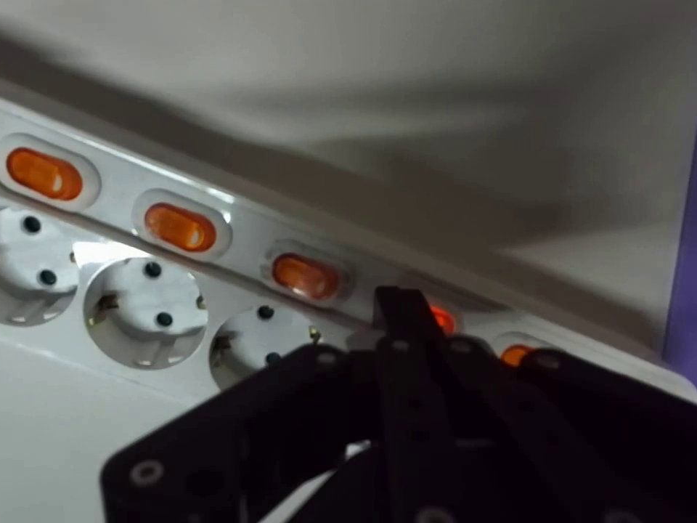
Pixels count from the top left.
How far is pixel (x=296, y=209) from where the picture was taken? 170 millimeters
Compute the depth of pixel (x=142, y=501) in camera coordinates. 78 millimeters
Along the viewing direction, how far away is pixel (x=609, y=186)? 212 millimeters
Need depth of pixel (x=524, y=64) from the camera. 194 millimeters
